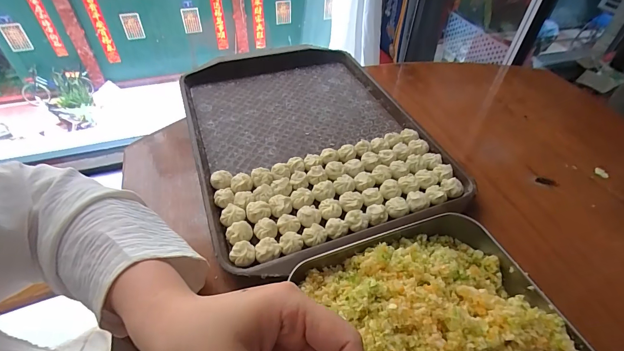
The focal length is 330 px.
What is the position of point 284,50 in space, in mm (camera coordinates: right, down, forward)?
(-51, -230, 599)

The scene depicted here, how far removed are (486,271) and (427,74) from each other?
1.359 feet

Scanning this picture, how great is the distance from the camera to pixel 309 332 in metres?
0.185

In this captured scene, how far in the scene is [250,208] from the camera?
0.355 metres

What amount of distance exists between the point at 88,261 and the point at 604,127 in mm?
684

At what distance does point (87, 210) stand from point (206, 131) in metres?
0.211

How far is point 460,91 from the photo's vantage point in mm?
593

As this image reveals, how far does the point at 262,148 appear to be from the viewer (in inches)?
17.54

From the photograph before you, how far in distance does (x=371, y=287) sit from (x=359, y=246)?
5.0cm

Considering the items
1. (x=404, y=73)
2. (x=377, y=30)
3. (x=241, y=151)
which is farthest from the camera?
(x=377, y=30)

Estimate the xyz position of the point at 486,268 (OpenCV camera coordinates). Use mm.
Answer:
(158, 83, 305)

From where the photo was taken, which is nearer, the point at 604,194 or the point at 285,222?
the point at 285,222

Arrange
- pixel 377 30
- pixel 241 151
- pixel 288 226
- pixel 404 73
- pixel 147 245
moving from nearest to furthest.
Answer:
pixel 147 245 → pixel 288 226 → pixel 241 151 → pixel 404 73 → pixel 377 30

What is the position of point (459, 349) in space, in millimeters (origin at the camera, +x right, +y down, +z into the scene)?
(97, 114, 225)

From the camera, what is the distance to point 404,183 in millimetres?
392

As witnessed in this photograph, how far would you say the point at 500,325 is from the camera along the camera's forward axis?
23.2 cm

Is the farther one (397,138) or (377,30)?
(377,30)

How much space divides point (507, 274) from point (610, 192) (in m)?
0.252

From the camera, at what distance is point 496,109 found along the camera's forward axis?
0.549 metres

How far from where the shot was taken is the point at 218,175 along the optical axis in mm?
389

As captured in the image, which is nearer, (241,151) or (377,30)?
(241,151)

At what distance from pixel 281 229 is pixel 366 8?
3.522ft

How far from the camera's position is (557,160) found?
1.500ft
